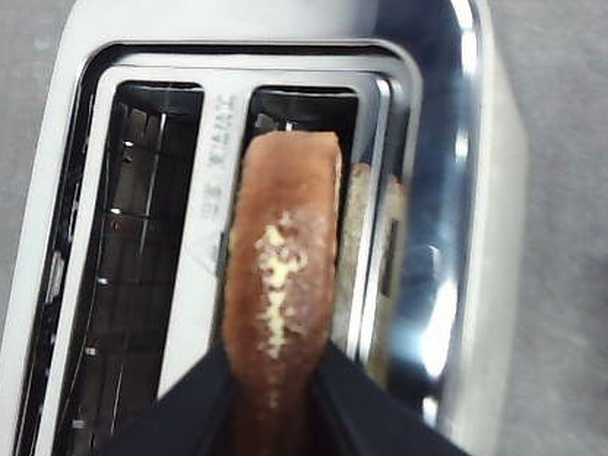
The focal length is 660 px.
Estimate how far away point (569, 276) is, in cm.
33.0
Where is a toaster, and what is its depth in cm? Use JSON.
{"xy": [215, 34], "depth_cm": 21.6}
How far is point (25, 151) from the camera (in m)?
0.491
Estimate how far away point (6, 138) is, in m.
0.500
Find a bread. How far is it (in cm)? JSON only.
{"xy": [284, 231], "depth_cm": 10.3}
